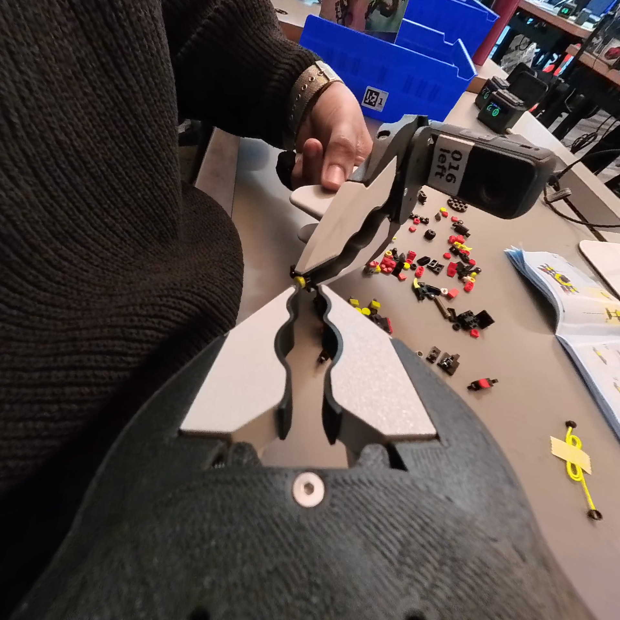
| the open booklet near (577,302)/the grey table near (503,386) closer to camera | grey table |
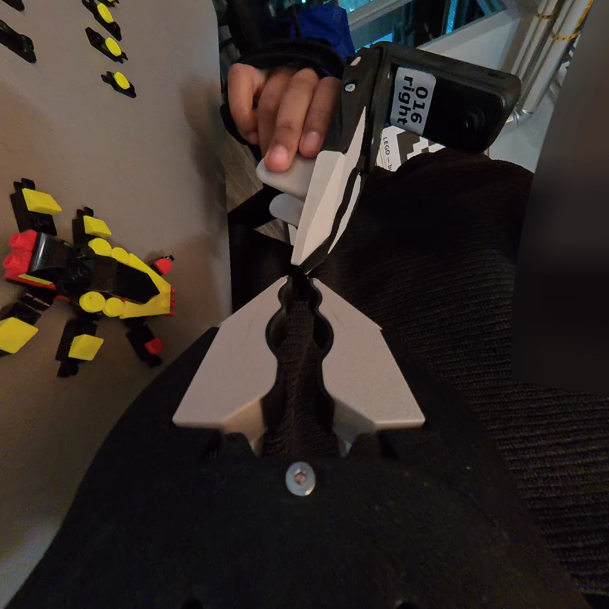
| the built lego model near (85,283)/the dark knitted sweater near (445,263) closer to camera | built lego model |
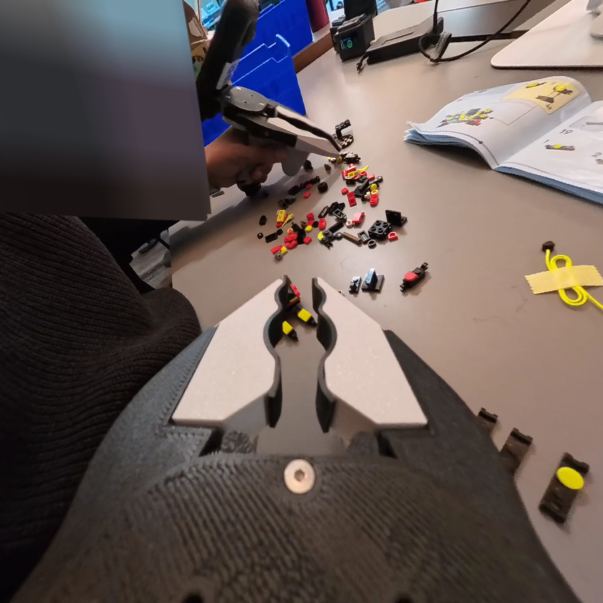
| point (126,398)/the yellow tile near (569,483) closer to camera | yellow tile near (569,483) |
